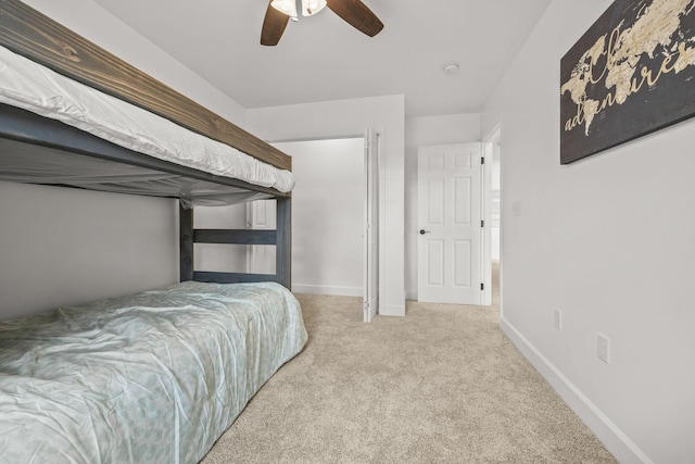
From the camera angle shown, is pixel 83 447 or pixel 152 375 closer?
pixel 83 447

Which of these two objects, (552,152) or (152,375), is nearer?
(152,375)

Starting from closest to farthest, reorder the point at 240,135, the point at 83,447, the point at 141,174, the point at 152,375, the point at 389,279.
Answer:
the point at 83,447 → the point at 152,375 → the point at 141,174 → the point at 240,135 → the point at 389,279

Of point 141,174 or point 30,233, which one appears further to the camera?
point 30,233

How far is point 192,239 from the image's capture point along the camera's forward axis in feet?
7.61

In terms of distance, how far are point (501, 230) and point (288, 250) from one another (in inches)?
76.6

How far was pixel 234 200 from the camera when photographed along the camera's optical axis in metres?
2.21

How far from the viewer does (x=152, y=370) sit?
95 cm

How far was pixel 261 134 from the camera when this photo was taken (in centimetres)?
340

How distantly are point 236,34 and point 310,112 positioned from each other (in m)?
1.24

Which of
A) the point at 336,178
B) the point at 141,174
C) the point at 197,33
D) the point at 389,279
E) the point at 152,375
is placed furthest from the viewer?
the point at 336,178

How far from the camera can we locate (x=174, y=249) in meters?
2.44

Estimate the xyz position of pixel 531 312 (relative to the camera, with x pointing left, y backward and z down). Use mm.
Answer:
(-1299, -1984, 567)

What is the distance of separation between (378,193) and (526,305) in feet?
5.57

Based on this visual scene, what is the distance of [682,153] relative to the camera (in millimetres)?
906

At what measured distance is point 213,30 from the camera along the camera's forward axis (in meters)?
2.05

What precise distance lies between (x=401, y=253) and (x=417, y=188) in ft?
3.40

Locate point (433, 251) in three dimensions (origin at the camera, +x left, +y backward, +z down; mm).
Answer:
(-1081, -3523, 245)

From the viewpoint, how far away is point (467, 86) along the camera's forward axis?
9.22 feet

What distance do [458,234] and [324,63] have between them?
2.38 meters

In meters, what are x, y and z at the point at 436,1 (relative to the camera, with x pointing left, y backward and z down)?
(-0.55, -1.75, -1.43)

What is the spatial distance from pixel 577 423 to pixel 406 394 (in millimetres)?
801

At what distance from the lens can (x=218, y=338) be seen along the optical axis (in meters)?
1.26
